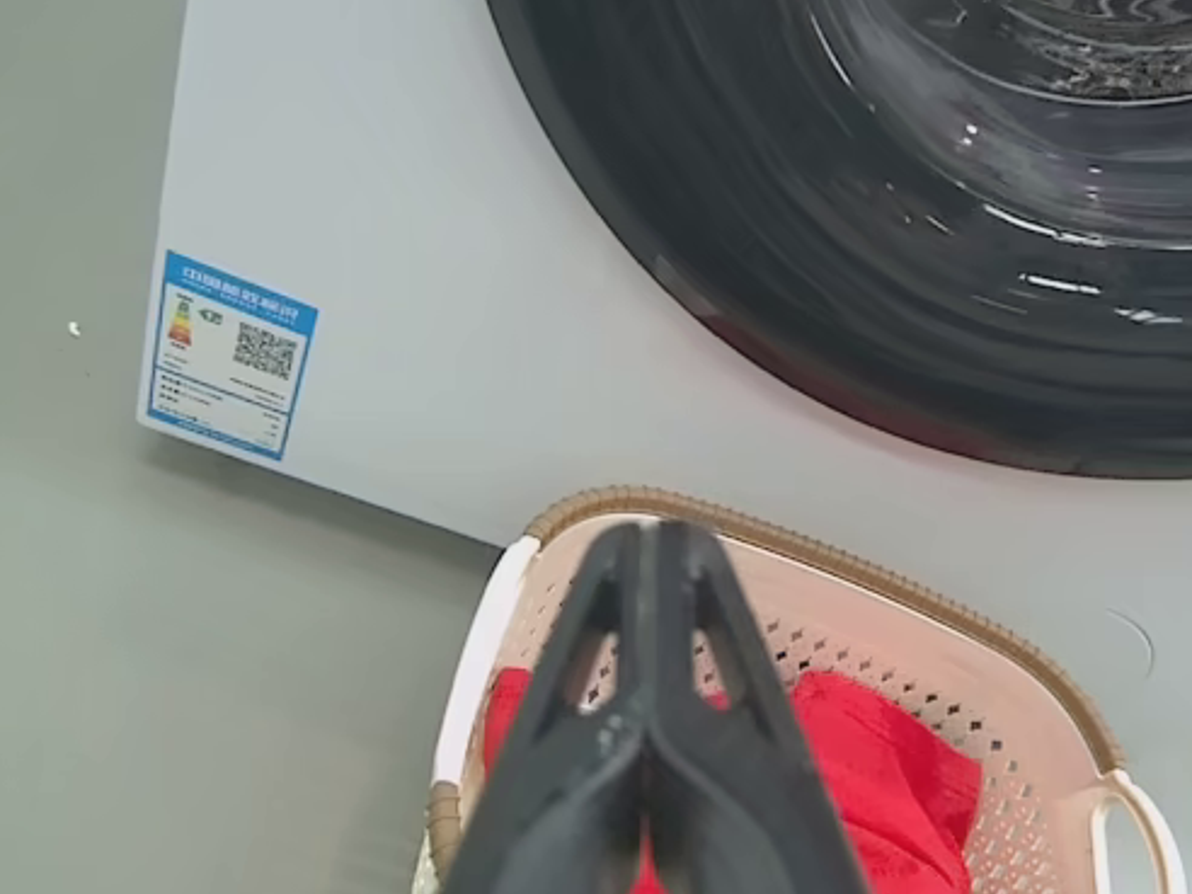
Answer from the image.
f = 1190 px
lens-to-white appliance at (417, 342) distance (centimeters) = 53.2
straight-line distance the white appliance at (417, 342) to the blue-bordered printed label at (236, 330) (centimeters) = 8.5
the blue-bordered printed label at (236, 330) width (centimeters) = 6.9
